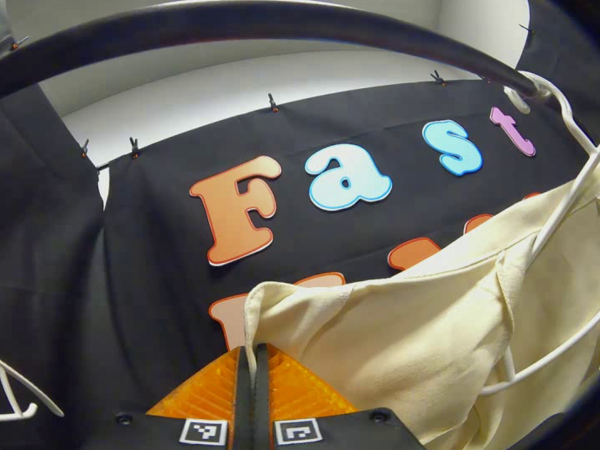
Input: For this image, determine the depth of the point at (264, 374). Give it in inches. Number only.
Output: 4.0
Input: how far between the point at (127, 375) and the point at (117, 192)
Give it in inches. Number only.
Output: 28.8
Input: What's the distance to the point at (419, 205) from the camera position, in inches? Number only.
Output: 26.2
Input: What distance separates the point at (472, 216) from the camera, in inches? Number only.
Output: 24.9
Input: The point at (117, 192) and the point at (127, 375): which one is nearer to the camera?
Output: point at (127, 375)
